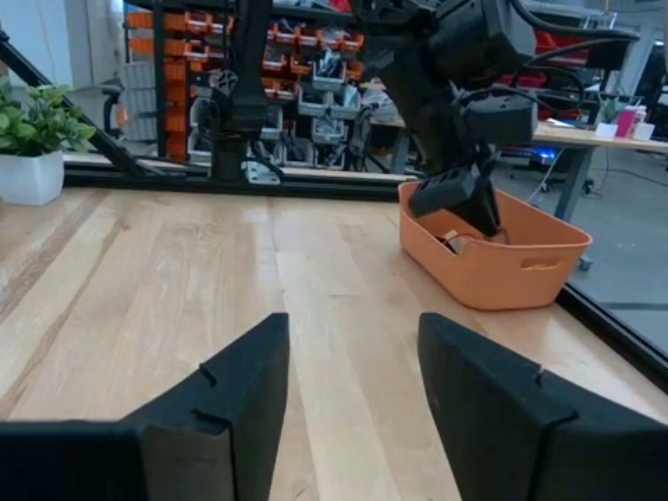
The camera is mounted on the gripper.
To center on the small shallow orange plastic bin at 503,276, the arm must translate right.
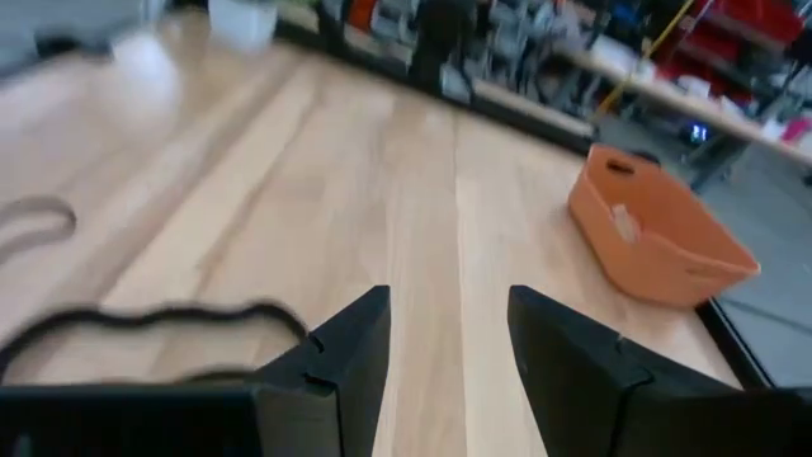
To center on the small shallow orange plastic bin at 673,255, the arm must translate right.
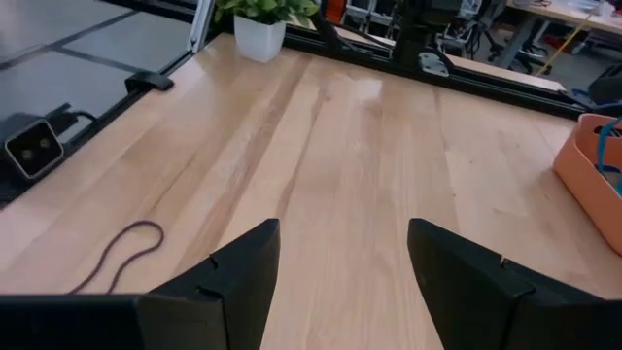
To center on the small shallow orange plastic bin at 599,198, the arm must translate right.
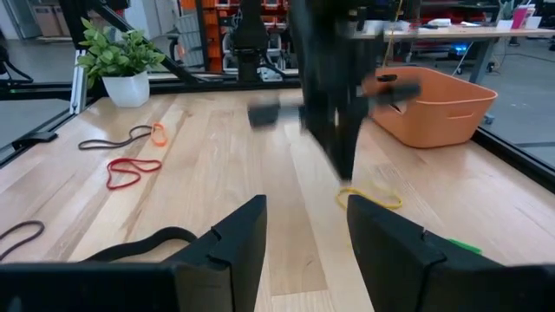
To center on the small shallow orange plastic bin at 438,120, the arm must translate right.
